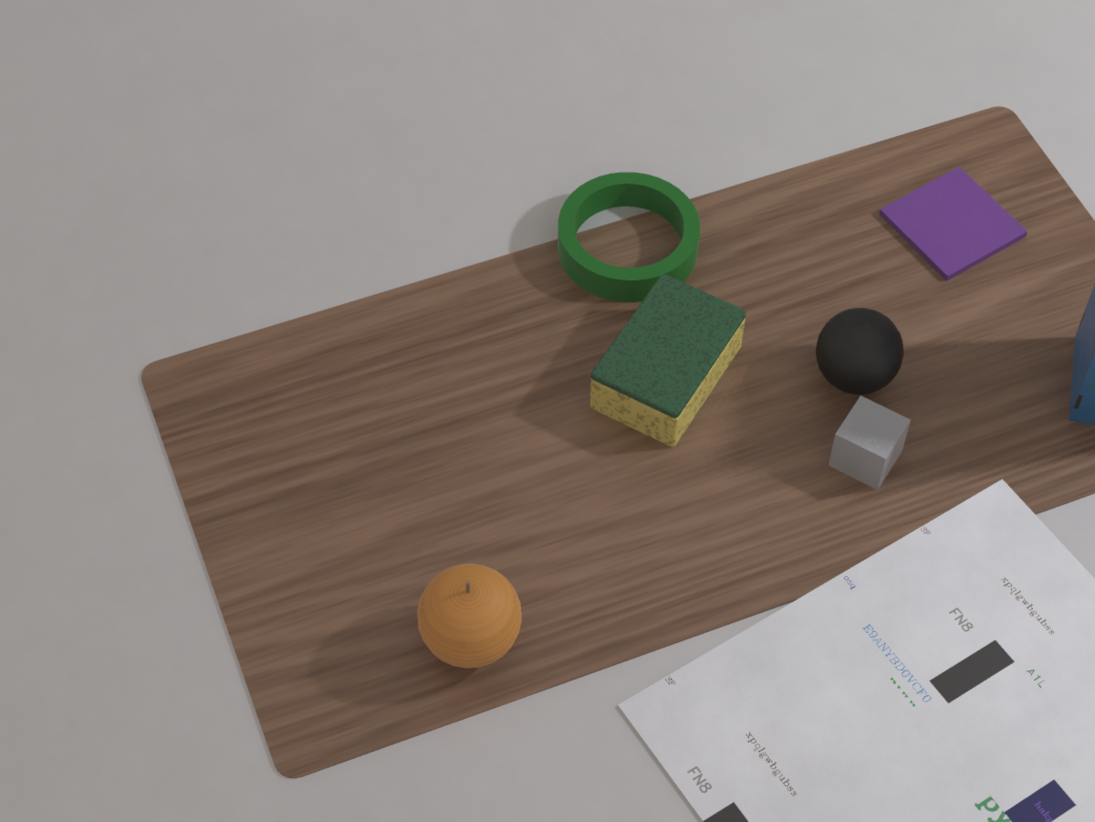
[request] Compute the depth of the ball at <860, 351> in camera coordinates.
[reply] 124cm.
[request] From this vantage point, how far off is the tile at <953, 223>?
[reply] 136cm.
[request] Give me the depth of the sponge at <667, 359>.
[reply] 125cm.
